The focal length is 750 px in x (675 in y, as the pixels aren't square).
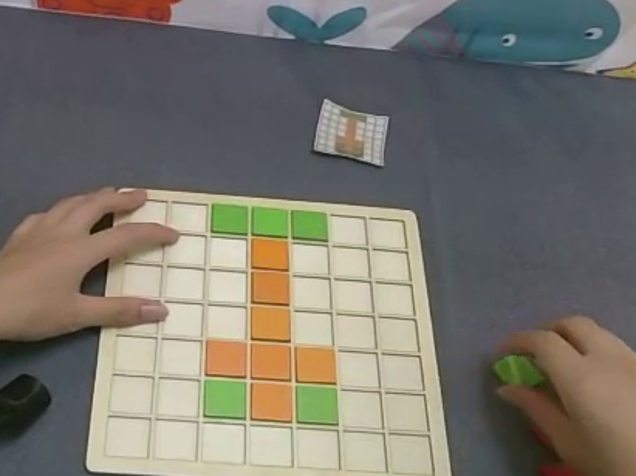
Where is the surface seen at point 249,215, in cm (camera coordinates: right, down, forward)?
(-5.0, -1.8, 54.1)

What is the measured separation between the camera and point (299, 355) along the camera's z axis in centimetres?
49.3

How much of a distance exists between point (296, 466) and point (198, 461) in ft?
0.196

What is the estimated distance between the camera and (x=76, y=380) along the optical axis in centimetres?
44.8

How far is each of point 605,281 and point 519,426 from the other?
0.517 feet

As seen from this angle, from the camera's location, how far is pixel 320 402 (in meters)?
0.479

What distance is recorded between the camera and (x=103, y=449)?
16.92 inches

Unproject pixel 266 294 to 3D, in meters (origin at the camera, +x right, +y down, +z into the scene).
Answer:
(-0.035, 0.043, 0.511)

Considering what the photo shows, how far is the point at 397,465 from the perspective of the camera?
469mm

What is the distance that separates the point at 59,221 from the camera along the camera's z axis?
1.567 ft

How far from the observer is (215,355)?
47.8 cm

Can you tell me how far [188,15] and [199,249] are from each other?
250 mm

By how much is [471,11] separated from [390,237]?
0.231 metres

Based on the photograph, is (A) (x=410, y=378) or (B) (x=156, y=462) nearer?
(B) (x=156, y=462)

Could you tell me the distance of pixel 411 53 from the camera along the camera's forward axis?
671mm

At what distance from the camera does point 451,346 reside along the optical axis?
0.523m

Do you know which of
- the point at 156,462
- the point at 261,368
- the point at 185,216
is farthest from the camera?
the point at 185,216

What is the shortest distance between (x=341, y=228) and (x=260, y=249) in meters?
0.064

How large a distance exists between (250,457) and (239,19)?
1.323 feet

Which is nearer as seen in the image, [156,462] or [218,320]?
[156,462]

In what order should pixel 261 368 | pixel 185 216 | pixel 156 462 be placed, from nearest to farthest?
pixel 156 462
pixel 261 368
pixel 185 216

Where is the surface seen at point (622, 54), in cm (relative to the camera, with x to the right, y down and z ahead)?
(25.4, -17.3, 69.0)
